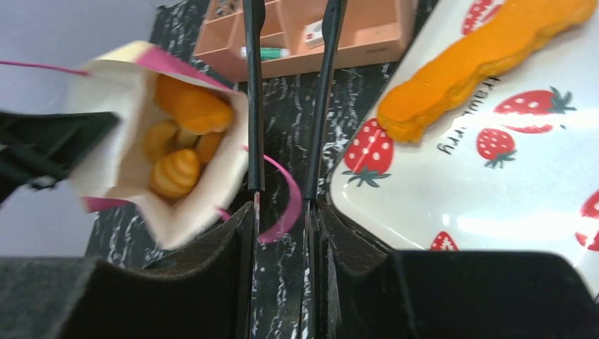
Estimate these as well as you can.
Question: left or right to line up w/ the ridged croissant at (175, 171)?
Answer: Left.

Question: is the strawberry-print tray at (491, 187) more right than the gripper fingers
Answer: yes

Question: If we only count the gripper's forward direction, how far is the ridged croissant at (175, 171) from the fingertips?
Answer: Close to 167 millimeters.

